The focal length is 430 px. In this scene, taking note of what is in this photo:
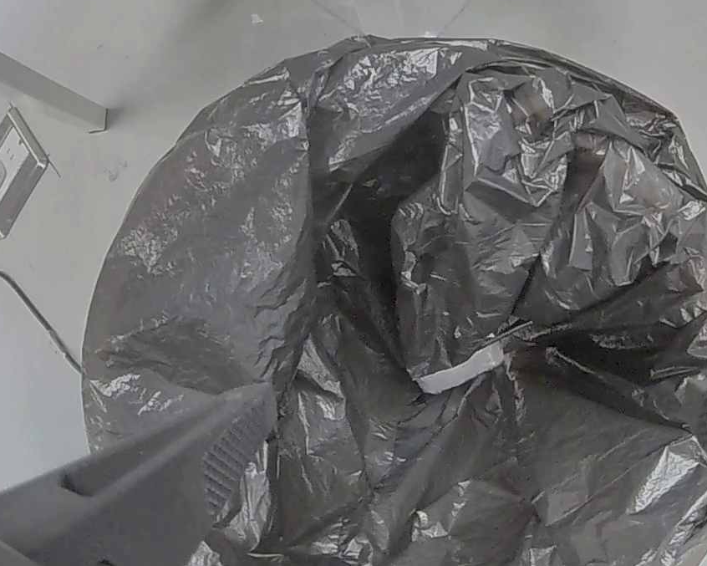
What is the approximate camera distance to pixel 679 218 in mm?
105

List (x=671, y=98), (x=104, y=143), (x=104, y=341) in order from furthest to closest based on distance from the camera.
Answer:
(x=104, y=143)
(x=671, y=98)
(x=104, y=341)

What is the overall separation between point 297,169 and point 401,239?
0.137 feet

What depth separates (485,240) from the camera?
0.409ft

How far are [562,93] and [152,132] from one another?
430 millimetres

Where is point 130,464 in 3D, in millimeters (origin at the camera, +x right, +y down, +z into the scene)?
(-36, 29, 67)

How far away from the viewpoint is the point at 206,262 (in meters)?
0.131

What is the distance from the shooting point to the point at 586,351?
0.146 m

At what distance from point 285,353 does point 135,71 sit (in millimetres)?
435

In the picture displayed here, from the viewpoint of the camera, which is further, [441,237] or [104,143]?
[104,143]

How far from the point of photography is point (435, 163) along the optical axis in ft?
0.389

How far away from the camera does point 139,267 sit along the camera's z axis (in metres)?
0.141

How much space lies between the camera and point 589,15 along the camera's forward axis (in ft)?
1.065

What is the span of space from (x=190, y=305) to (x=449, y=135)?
0.092 meters

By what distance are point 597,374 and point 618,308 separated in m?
0.036

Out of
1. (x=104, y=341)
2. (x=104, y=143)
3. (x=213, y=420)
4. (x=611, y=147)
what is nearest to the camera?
(x=213, y=420)

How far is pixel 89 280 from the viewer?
0.443 meters

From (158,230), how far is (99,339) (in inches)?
1.82

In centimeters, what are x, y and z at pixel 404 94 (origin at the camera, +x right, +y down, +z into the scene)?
(1.4, -5.4, 11.8)

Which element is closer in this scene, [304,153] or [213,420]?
[213,420]

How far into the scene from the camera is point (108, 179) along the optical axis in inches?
17.25

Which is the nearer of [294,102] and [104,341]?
[294,102]

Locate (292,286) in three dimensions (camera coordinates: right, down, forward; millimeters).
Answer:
(-19, 1, 137)
